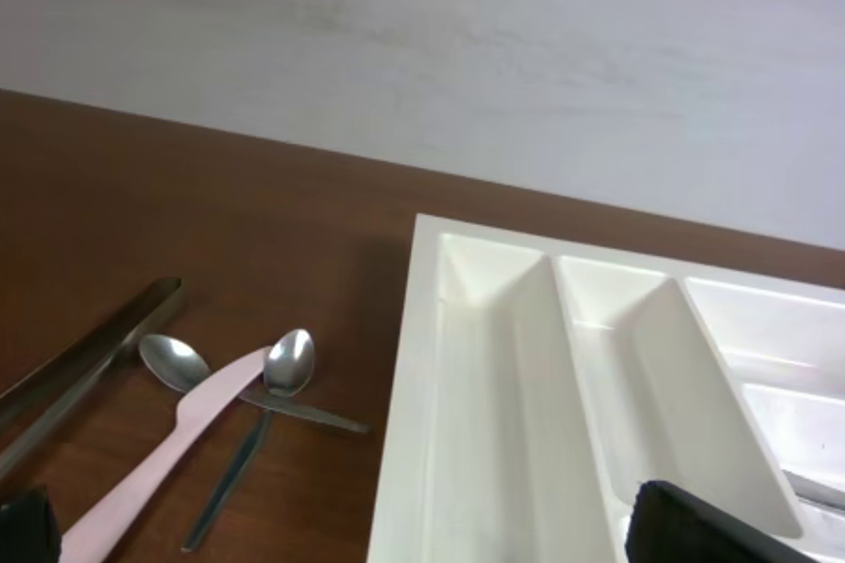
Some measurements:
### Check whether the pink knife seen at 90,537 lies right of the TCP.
nope

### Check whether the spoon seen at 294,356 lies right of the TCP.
nope

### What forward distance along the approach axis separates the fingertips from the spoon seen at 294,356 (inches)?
around 8.4 in

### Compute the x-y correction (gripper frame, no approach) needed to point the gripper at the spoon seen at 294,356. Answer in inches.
left by 1.1 in and down by 3.9 in

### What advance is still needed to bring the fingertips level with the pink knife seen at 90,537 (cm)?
around 11.1 cm

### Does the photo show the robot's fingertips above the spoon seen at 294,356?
nope

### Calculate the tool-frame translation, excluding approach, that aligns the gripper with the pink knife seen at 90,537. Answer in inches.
left by 4.2 in and down by 4.9 in

